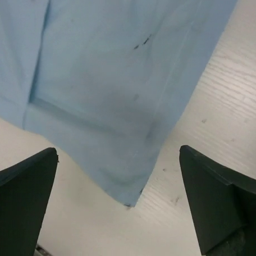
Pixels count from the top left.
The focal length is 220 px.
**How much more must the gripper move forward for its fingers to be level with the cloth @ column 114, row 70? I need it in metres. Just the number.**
0.112

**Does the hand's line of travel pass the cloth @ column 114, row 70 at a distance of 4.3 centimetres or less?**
Yep.

